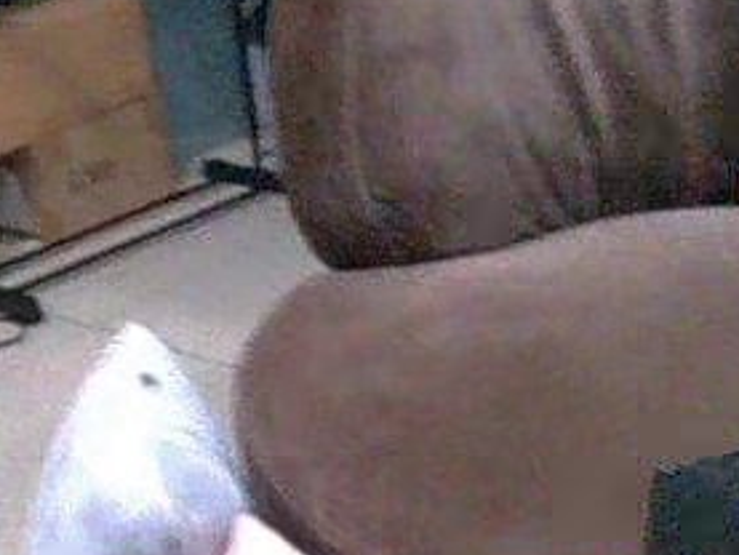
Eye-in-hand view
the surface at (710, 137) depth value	0.85 m.
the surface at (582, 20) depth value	0.82 m.
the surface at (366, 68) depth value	0.77 m.
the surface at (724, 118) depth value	0.84 m.
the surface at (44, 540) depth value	0.61 m.
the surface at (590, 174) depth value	0.85 m.
